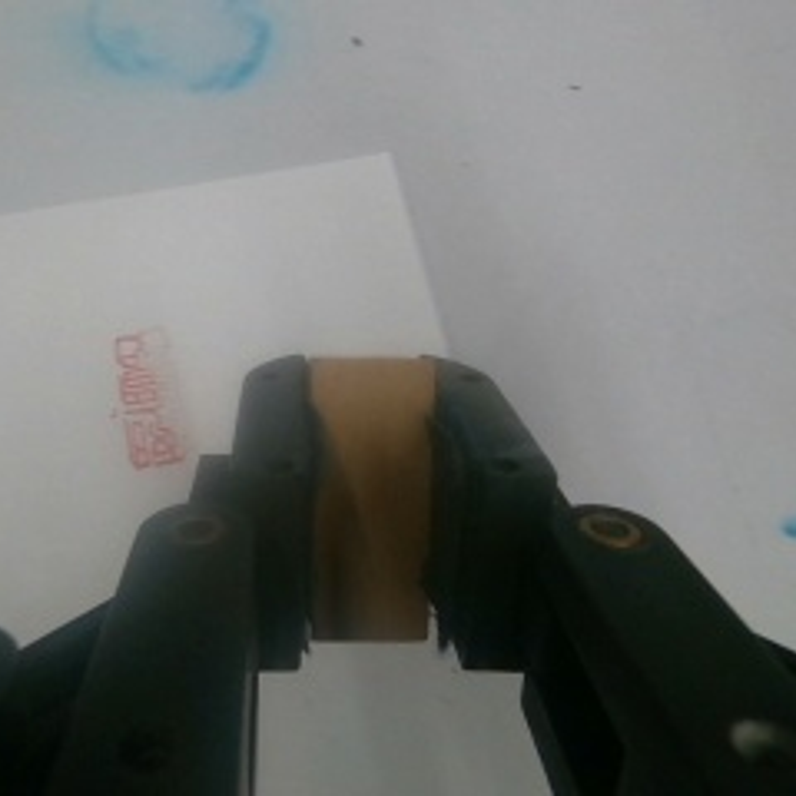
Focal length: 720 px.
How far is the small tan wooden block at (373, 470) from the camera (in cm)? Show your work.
Physical size ≈ 3.8 cm
Endpoints: (373, 359), (373, 638)
Size in pixels = 638 - 359 = 279 px
Depth = focal length · physical size / size in pixels = 720 · 3.8 / 279 = 9.8 cm
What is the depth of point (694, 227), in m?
0.198
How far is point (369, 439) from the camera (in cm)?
9.6
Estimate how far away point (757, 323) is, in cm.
19.4
